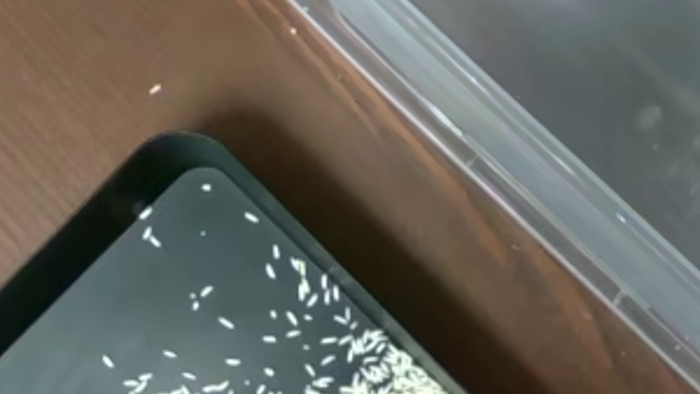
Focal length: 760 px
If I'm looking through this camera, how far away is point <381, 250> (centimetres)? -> 33.1 centimetres
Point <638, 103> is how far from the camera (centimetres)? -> 33.4 centimetres
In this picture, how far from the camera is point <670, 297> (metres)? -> 0.289 metres
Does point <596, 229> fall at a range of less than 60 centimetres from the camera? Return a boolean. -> true
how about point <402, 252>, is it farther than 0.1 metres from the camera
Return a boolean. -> true
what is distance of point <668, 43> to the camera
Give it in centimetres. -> 33.5 centimetres
